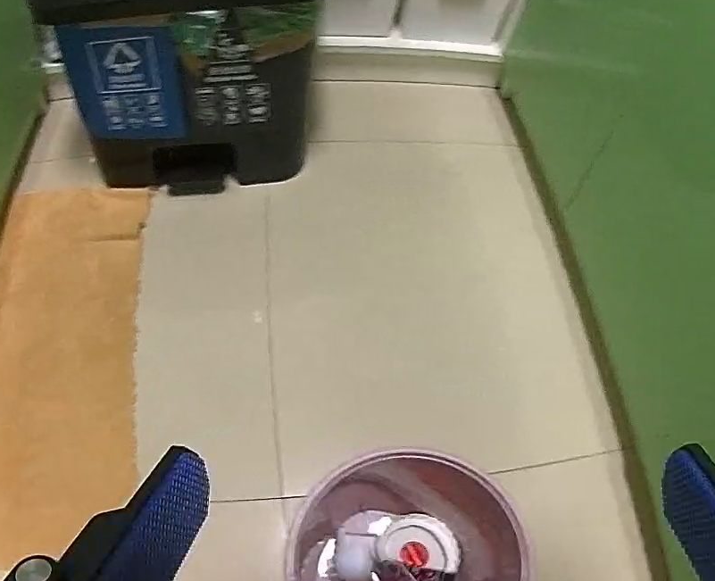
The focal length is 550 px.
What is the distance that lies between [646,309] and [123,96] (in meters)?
0.754

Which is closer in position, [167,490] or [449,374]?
[167,490]

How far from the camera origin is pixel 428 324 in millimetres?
769

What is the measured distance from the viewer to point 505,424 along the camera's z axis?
696 mm

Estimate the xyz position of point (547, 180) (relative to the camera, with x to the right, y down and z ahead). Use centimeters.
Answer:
(31.7, -18.8, 87.6)

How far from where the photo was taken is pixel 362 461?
1.503 feet

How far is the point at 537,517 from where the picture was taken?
0.629m

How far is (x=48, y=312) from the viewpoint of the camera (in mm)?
724

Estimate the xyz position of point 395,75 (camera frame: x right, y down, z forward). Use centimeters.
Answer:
(6.8, -43.4, 104.9)

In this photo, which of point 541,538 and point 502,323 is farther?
point 502,323

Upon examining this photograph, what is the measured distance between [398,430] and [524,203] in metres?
0.463

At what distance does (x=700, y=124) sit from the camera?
48.9 cm

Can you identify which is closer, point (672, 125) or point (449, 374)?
point (672, 125)

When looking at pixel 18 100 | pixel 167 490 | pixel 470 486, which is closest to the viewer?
pixel 167 490

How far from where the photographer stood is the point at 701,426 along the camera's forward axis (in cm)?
51.2

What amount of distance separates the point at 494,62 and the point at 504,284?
504mm

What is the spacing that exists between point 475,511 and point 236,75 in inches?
23.69

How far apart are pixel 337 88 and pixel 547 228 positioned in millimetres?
488

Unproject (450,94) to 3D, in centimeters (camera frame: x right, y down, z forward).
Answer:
(17.9, -39.9, 105.1)

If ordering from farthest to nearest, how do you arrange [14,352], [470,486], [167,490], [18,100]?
[18,100]
[14,352]
[470,486]
[167,490]

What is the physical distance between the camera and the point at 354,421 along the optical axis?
68.5 cm

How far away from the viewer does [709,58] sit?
0.456m

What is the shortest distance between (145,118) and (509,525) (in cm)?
69.5
